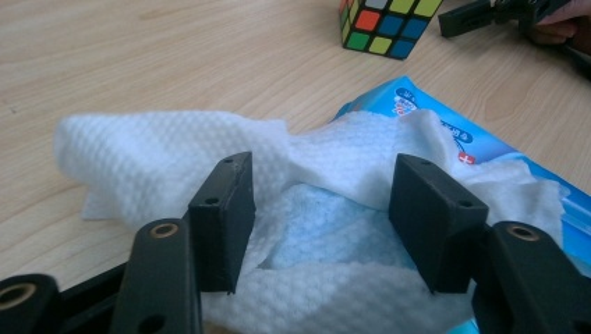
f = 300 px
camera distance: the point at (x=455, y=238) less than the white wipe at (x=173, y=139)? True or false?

true

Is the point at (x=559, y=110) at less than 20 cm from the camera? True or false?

false

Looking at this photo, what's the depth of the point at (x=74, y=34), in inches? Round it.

~8 in

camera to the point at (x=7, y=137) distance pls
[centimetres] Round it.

~16 cm

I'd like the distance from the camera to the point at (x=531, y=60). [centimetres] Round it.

~30 cm

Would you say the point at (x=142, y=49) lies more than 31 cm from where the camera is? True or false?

false

